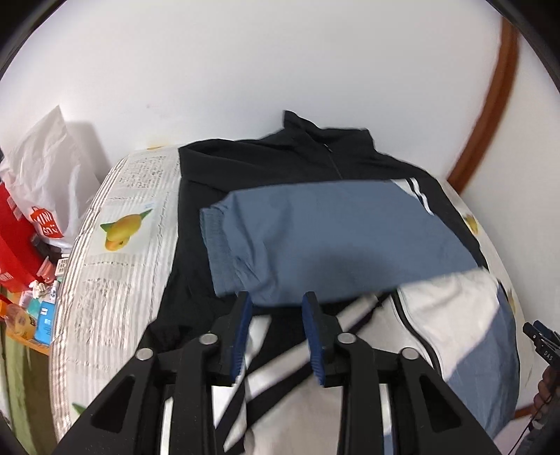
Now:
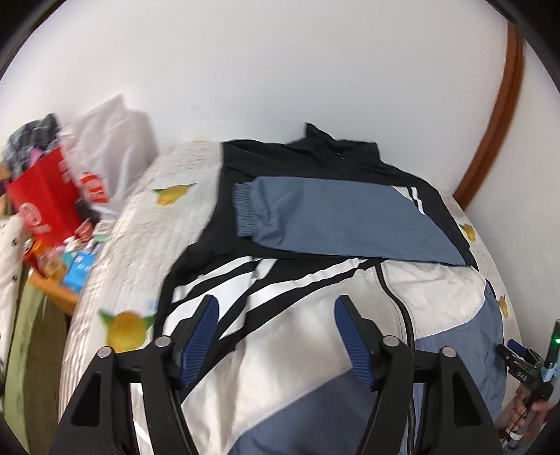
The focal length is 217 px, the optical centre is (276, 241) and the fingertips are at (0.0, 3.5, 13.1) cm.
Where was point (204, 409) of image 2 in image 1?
out of view
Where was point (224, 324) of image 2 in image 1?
[222, 434]
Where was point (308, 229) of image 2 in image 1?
[305, 261]
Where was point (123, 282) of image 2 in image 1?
[87, 367]
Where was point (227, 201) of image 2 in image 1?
[193, 234]
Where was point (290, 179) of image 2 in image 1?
[272, 190]
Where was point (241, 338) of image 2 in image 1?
[248, 432]
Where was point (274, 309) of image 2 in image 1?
[279, 392]
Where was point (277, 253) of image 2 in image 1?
[271, 310]
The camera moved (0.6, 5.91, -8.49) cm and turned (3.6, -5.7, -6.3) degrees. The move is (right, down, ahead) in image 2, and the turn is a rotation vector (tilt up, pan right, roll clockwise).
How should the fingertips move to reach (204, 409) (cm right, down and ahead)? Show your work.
Match in image 1: out of view, so can't triangulate
Depth ≈ 14.9 cm
Right of the camera ≈ -6.8 cm
Down from the camera ≈ 15.8 cm
Offset = (right, down, depth) - fingertips = (-6.8, 15.8, 14.9) - (0.0, 3.5, 13.1) = (-6.8, 12.3, 1.8) cm
Between the fingers? no
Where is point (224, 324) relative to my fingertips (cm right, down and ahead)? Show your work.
Match in image 1: (222, 434)
Lens distortion: too large to triangulate
Depth ≈ 18.2 cm
Right of the camera ≈ -4.7 cm
Down from the camera ≈ 7.5 cm
Offset = (right, down, depth) - fingertips = (-4.7, 7.5, 18.2) - (0.0, 3.5, 13.1) = (-4.7, 4.0, 5.1) cm
Between the fingers? no
